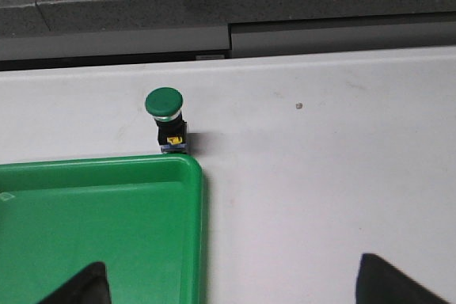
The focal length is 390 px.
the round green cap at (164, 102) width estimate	3.7 cm
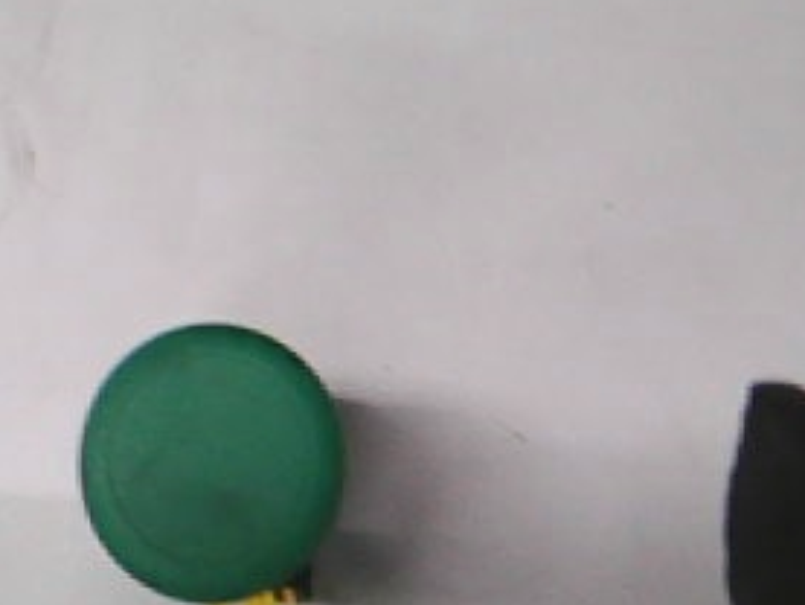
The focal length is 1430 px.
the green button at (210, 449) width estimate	3.7 cm
